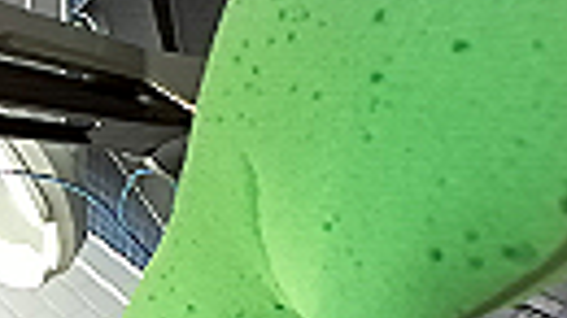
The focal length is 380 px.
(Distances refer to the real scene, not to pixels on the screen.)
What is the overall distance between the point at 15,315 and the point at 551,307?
137.8 centimetres

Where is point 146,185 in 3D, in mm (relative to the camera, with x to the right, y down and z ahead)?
(-235, 45, 646)

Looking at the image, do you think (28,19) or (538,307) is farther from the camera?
(538,307)

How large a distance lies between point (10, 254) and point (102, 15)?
59.3 centimetres

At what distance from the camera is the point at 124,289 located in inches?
48.73

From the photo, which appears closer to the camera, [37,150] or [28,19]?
[28,19]

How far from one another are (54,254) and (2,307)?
668mm

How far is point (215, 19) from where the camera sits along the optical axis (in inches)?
22.24

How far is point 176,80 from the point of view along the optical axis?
0.385 m

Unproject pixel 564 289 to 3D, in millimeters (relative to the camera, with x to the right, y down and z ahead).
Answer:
(498, 232, 686)

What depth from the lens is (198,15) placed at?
58.5 centimetres

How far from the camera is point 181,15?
606 mm

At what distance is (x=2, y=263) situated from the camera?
836 millimetres

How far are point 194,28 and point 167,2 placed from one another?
6.7 cm

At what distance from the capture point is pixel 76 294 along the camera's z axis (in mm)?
1215

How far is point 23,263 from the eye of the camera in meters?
0.819
